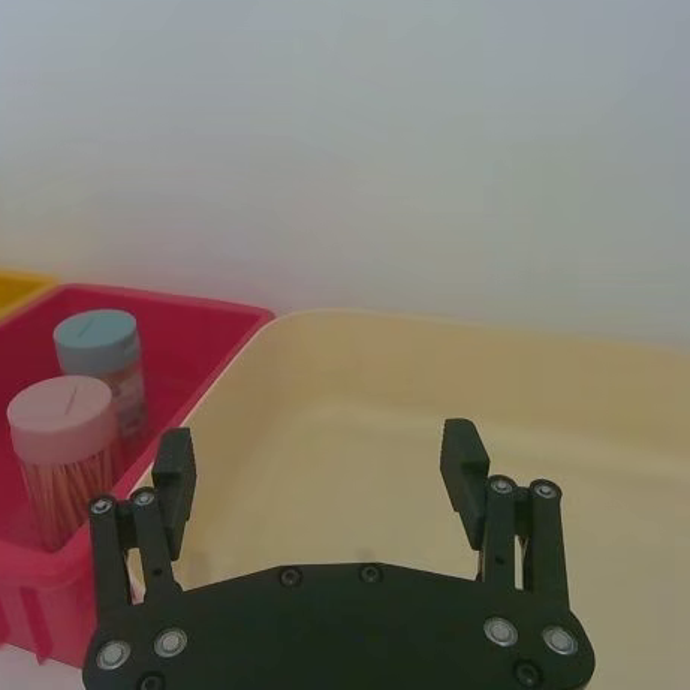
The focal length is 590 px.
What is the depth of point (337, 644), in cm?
10.1
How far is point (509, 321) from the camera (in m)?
0.404
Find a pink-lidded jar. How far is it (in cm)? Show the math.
Location: (63, 428)
Opposite edges: (23, 469), (120, 452)
Size in the image = sqrt((120 - 23)^2 + (469 - 452)^2) = 98 px
Physical size: about 4.5 cm
Depth = focal length * physical size / size in the image = 590 * 4.5 / 98 = 27.1 cm
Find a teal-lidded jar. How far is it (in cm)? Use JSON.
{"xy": [98, 342], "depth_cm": 34.4}
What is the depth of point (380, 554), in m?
0.319
